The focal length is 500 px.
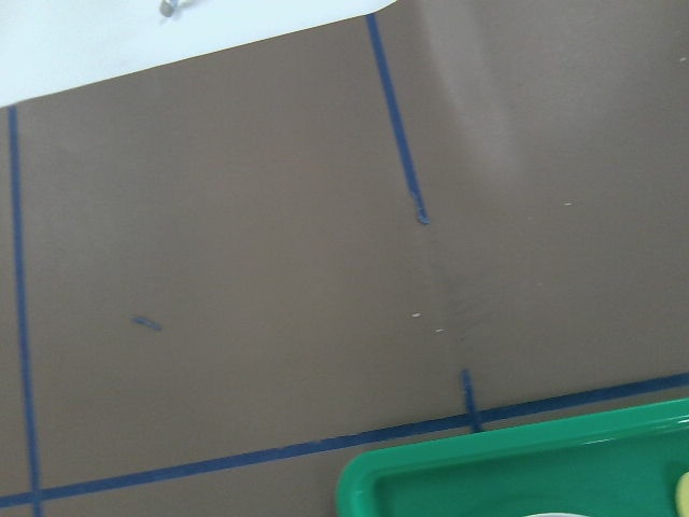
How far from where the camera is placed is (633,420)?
1.209 feet

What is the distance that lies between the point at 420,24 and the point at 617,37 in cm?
18.2

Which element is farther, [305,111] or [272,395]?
[305,111]

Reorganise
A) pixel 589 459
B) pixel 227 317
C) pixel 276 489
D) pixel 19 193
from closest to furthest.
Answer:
pixel 589 459, pixel 276 489, pixel 227 317, pixel 19 193

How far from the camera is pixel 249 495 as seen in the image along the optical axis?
435 mm

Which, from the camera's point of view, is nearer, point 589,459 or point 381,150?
point 589,459

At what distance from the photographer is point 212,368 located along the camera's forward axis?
460mm

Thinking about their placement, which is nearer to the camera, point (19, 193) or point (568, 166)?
point (568, 166)

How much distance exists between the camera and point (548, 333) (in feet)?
1.382

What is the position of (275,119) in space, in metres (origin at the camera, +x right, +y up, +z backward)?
(-0.069, 0.141, -0.497)

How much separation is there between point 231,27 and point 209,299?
28.8cm

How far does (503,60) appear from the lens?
0.473 m

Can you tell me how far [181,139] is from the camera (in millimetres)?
509

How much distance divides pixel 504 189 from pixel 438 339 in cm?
14.8

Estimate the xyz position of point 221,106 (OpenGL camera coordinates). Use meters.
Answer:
(-0.126, 0.157, -0.509)

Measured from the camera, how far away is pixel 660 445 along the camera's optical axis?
39.1cm

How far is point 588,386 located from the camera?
0.409 meters

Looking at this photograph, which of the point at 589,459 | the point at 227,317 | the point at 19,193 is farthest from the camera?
the point at 19,193

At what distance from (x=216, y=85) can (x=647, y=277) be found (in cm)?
44.2

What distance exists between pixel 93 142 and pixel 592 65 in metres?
0.500

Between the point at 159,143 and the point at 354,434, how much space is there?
0.344 metres

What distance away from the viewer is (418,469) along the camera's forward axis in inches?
16.23

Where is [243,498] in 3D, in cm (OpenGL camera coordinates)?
(-8.8, -20.7, -43.5)
